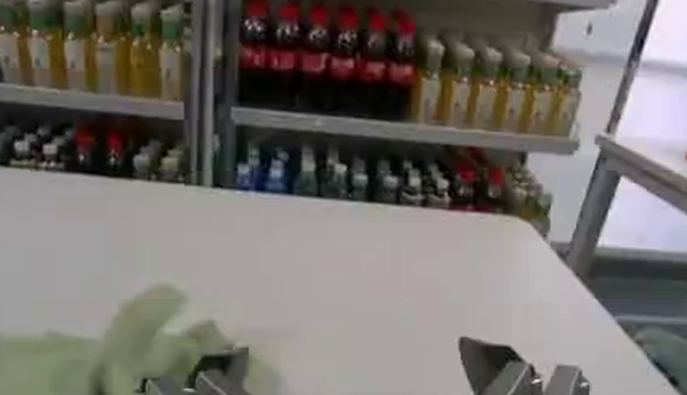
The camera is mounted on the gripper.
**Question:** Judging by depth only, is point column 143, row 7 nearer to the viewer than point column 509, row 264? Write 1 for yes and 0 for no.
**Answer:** 0

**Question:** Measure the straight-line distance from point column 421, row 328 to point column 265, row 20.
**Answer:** 1.020 m

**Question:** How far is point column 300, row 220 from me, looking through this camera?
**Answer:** 0.572 m

